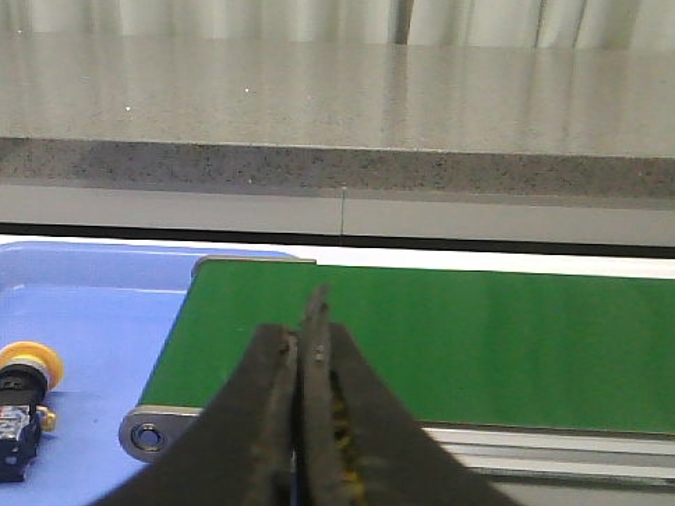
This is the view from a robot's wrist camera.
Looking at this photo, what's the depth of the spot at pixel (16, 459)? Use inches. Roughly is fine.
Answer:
13in
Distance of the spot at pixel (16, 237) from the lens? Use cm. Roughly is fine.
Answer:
62cm
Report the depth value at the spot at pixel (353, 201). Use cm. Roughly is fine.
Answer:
62cm
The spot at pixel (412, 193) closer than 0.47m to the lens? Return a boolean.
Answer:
false
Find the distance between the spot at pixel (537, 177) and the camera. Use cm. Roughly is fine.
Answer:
61cm
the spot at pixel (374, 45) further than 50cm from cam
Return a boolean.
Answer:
true
